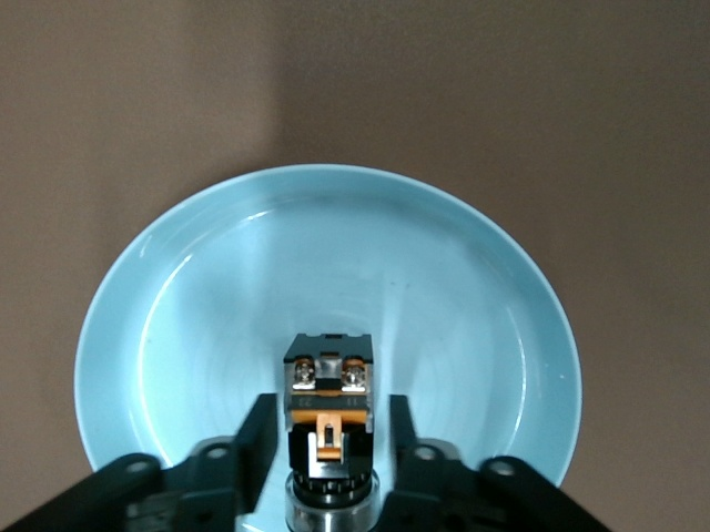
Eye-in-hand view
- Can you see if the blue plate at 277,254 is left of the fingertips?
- Yep.
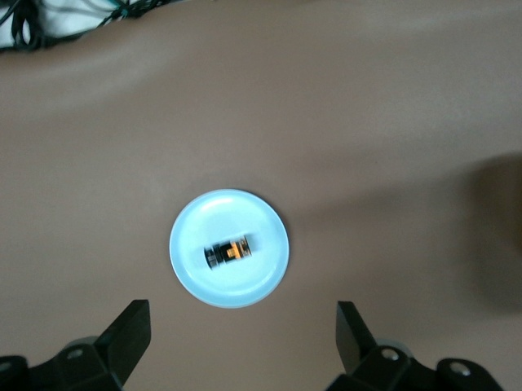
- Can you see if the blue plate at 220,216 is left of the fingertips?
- Yep.
